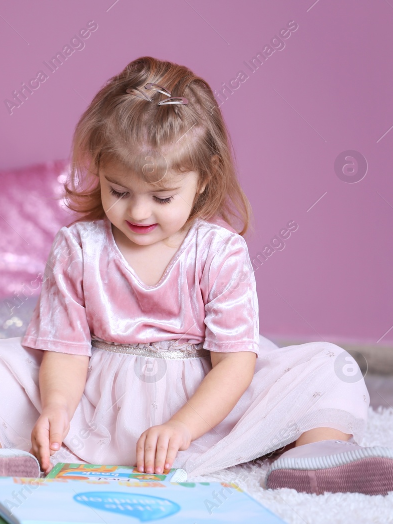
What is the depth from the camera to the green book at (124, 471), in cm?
251.3
